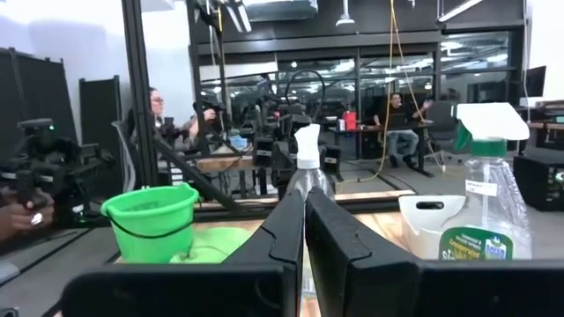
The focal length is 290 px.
Prompt: Does the bottle at pixel x=486, y=233 lie closer than 20 inches to the tips of the claw?
Response: Yes

